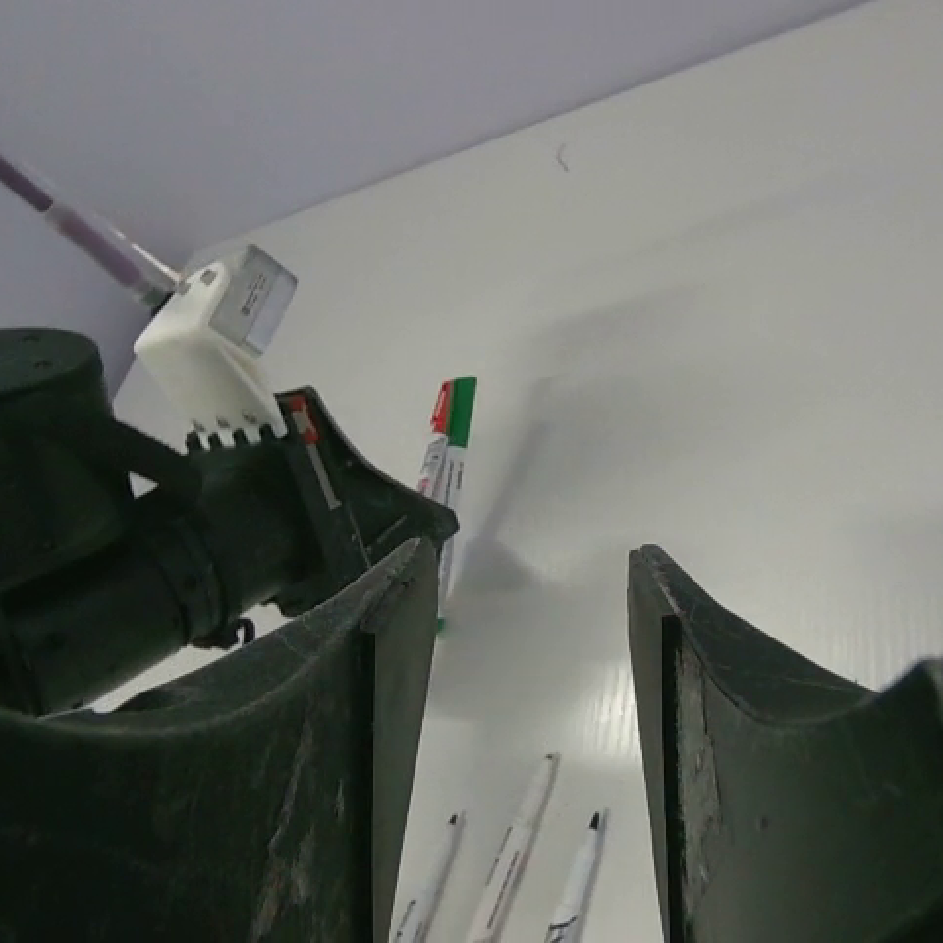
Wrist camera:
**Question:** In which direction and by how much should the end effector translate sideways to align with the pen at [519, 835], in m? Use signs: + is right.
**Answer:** -0.015

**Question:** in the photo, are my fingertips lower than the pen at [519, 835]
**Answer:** no

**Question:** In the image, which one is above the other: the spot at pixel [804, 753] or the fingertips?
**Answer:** the fingertips

